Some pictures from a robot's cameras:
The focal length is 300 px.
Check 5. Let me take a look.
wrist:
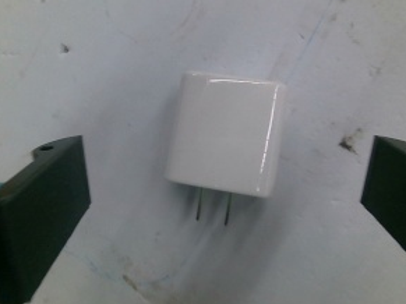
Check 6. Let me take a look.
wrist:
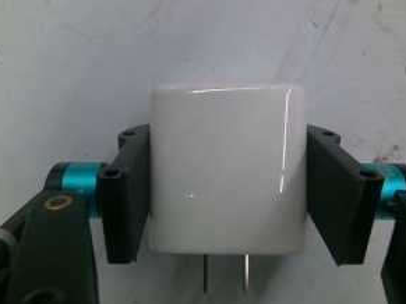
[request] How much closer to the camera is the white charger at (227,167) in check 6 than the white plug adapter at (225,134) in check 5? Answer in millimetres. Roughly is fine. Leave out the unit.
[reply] 43
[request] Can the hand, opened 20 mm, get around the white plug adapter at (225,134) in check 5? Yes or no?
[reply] no
